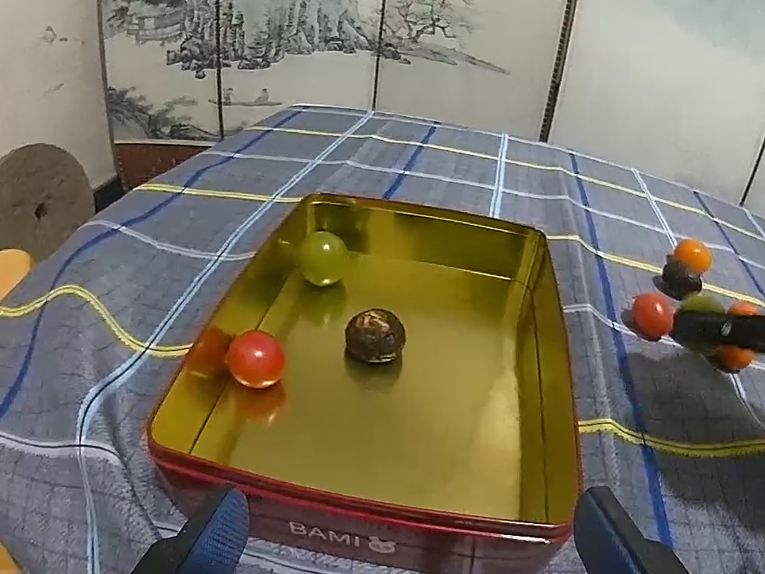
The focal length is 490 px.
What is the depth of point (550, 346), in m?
0.27
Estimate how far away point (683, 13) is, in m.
0.68
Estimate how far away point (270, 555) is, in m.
0.19
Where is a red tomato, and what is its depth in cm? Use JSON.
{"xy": [254, 358], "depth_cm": 24.4}
